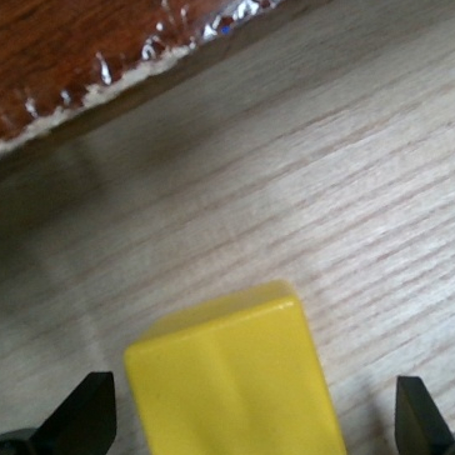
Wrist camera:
What's the distance to the small bright yellow cube from the camera position? Answer in millimeters. around 126 millimeters
What move in the plane perpendicular to the gripper's axis makes the tool tip face the small bright yellow cube head-on? Answer in millimeters. left 7 millimeters, up 21 millimeters
